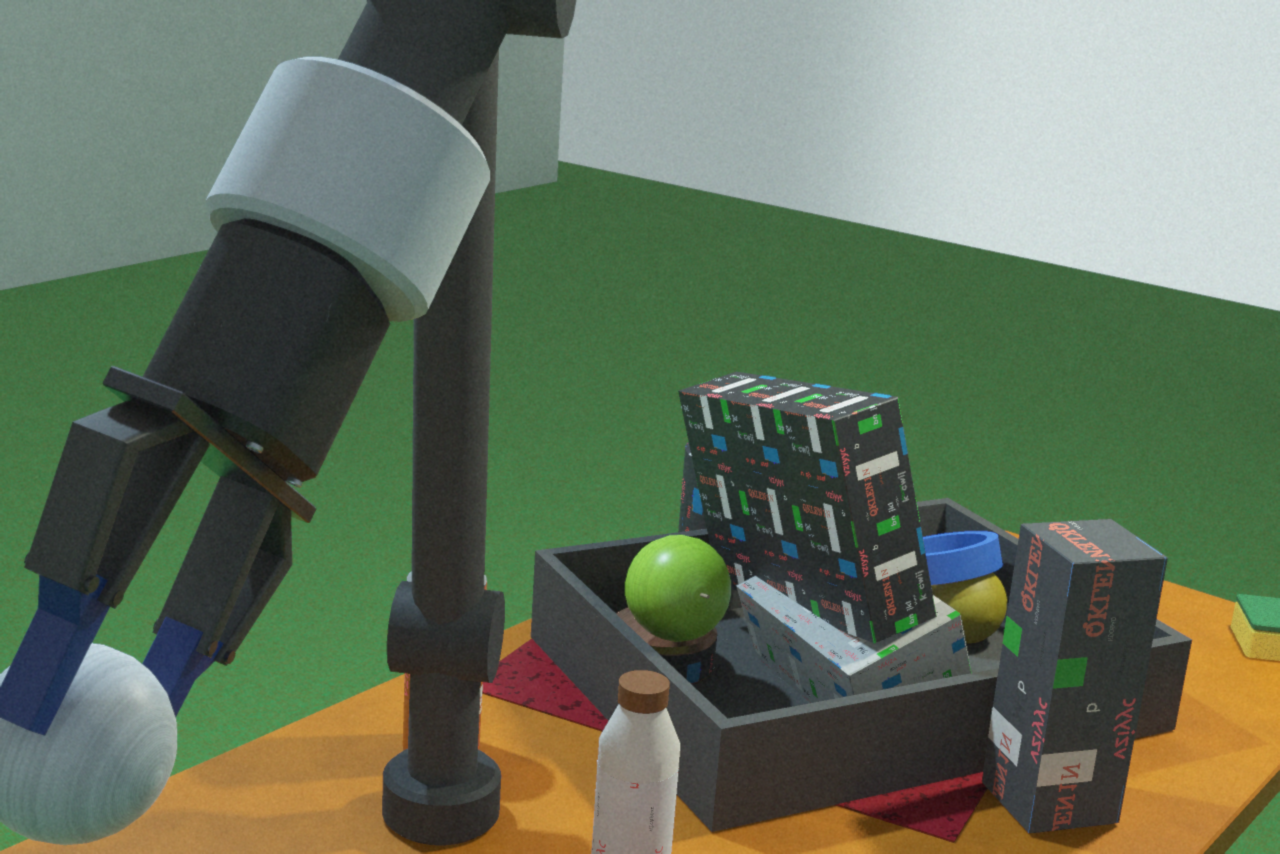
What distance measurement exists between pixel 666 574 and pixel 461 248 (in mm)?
364

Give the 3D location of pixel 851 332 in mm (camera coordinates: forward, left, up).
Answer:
(4855, -620, 277)

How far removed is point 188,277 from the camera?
4.933 meters

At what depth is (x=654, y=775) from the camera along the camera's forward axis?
3.192 ft

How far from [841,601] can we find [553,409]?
9.254 ft

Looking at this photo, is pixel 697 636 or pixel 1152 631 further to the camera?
pixel 697 636

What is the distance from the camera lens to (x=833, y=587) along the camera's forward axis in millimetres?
1185

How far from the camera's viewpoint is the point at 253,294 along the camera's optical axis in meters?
0.476

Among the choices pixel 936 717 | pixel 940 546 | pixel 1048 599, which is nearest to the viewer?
pixel 1048 599

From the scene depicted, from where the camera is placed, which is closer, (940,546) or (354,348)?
(354,348)

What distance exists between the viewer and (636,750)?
969mm

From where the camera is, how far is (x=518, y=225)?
5.966 meters

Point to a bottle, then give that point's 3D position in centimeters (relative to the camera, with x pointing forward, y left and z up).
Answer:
(637, 770), at (97.0, 0.1, -20.1)

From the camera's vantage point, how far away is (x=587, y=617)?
121.8 centimetres

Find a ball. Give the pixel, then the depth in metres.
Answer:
[90,755], 0.448 metres

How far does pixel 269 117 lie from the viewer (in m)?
0.493

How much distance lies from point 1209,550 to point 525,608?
4.769ft

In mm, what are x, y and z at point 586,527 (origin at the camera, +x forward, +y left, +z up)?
(3278, 106, -199)

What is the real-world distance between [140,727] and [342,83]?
19.4cm
